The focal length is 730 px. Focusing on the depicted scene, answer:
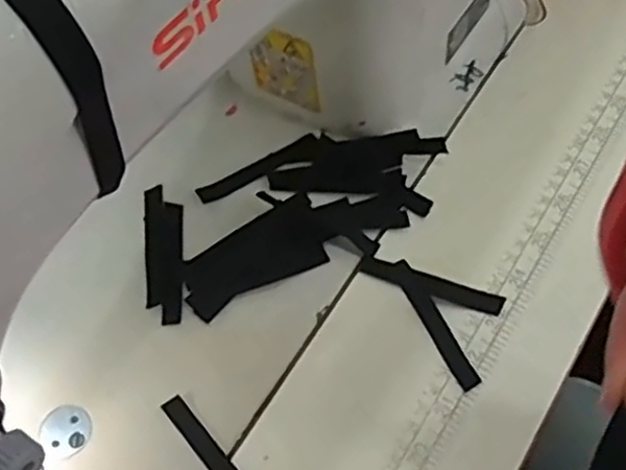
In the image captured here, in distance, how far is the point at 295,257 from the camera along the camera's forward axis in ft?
1.257

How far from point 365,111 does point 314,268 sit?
92mm

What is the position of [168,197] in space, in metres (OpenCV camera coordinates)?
(-0.080, -0.020, 0.406)

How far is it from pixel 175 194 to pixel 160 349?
8.9cm

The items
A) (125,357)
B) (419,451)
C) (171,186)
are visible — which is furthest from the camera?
(171,186)

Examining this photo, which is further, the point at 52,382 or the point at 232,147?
the point at 232,147

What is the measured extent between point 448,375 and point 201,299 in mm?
129

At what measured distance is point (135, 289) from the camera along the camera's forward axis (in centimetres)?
38.1

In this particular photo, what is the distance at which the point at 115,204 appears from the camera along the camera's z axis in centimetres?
40.8

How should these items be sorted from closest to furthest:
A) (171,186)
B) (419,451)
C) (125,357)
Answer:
(419,451) < (125,357) < (171,186)

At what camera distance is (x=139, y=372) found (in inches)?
14.24

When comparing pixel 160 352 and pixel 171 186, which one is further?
pixel 171 186

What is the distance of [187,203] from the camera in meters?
0.404

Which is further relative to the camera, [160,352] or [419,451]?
[160,352]

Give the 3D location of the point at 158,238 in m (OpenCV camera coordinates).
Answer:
(-0.083, 0.002, 0.395)

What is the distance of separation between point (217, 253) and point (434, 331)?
0.120 m

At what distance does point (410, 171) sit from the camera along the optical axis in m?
0.399

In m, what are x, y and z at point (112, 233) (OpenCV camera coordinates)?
(-0.109, -0.001, 0.399)

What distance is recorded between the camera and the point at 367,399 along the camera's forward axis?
0.347 m

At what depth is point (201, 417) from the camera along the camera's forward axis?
1.141 ft

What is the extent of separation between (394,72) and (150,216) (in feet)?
0.501

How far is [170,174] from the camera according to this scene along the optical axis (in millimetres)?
411
